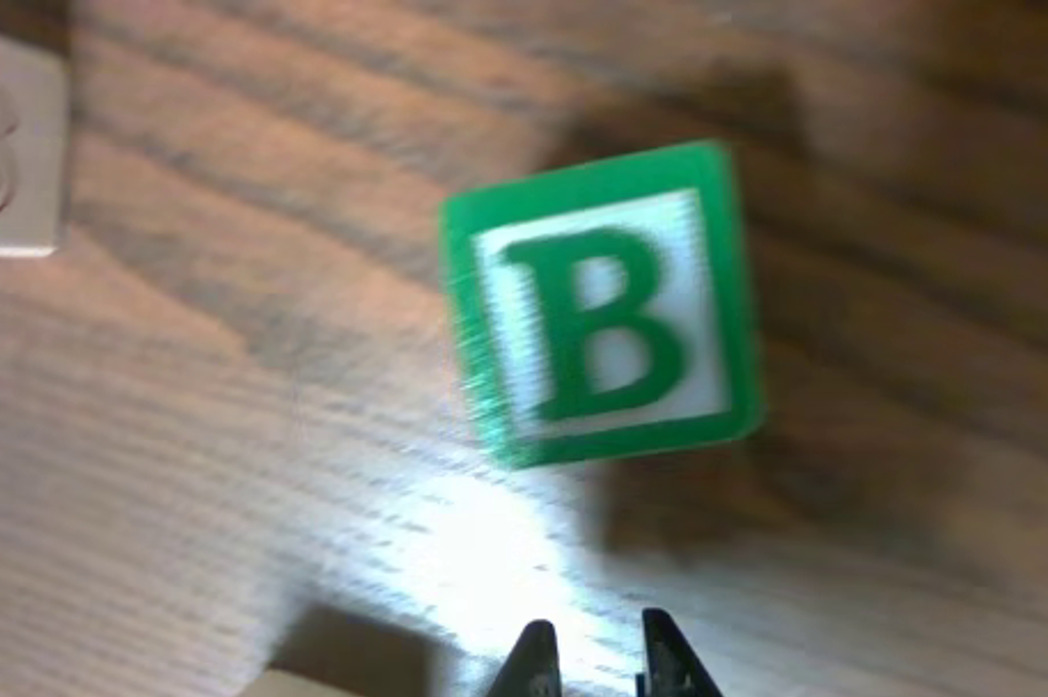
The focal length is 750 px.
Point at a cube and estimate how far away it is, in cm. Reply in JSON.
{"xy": [597, 271], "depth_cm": 7.6}
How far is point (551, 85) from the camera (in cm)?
10.3
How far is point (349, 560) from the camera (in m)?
0.12
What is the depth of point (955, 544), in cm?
10.5
